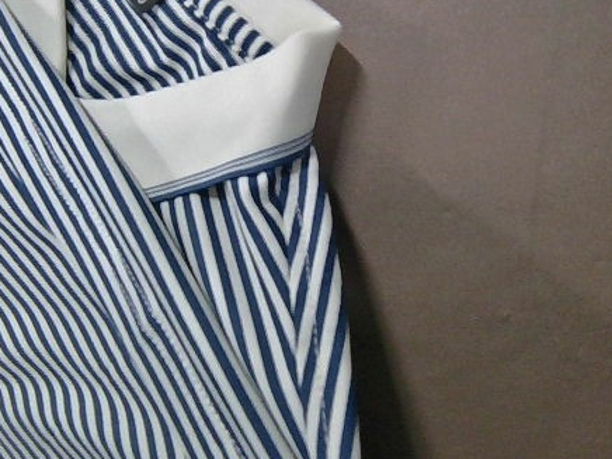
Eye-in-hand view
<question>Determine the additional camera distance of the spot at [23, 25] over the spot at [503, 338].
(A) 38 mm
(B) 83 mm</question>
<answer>(A) 38 mm</answer>
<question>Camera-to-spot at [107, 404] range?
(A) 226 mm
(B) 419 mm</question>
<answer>(A) 226 mm</answer>
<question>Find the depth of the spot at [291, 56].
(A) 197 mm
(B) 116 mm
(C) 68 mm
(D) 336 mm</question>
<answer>(A) 197 mm</answer>
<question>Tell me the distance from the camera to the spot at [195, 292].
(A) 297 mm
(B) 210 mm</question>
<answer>(B) 210 mm</answer>
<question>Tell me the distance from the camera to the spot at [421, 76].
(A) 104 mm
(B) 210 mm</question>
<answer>(B) 210 mm</answer>
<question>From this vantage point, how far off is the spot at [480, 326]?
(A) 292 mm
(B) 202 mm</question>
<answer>(B) 202 mm</answer>
